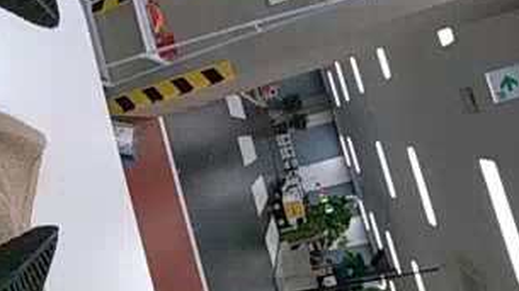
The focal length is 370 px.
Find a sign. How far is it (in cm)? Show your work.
Pixel: (506, 80)
Opposite edges: (505, 69), (512, 99)
Apparent size = sqrt((512 - 505)**2 + (99 - 69)**2) = 31 px
Actual size ~ 21.2 cm
Depth = focal length * actual size / apparent size = 370 * 21.2 / 31 = 253.0 cm
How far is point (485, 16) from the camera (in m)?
2.363
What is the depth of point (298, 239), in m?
8.332
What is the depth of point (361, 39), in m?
2.130
